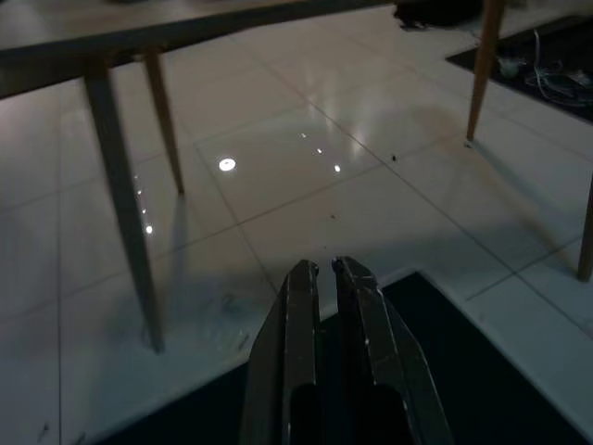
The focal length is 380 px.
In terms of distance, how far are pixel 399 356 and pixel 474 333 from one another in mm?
944

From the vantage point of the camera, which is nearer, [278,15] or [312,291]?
[312,291]

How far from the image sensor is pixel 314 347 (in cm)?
7.4

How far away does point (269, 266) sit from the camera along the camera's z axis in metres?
1.10

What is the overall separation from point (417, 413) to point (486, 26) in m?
1.29

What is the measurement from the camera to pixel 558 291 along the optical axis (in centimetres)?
95.3

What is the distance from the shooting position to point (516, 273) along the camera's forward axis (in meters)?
1.00

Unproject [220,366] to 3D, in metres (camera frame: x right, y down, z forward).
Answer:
(-0.192, 0.341, 0.898)

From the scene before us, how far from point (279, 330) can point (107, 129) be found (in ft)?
2.00

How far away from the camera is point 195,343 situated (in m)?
0.95

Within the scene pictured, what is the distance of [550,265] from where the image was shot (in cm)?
100.5

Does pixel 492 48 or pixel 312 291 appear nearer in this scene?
pixel 312 291

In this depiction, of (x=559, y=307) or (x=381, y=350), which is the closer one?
(x=381, y=350)

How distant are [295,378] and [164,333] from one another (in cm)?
101.5

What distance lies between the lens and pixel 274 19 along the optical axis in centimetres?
49.0

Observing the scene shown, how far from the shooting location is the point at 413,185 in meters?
1.28

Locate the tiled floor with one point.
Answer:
[372, 213]

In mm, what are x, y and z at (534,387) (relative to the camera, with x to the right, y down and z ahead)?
(500, 352, 807)
